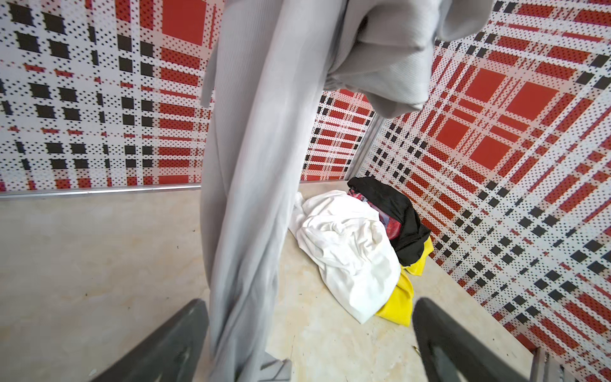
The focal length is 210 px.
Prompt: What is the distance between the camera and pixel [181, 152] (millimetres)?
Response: Roughly 539 millimetres

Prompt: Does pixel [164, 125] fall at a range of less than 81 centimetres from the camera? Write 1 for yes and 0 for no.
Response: 1

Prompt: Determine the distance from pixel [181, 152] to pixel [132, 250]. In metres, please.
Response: Roughly 0.252 metres

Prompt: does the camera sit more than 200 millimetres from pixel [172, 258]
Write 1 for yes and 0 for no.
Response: 1

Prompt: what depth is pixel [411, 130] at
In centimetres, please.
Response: Roughly 77.4 centimetres

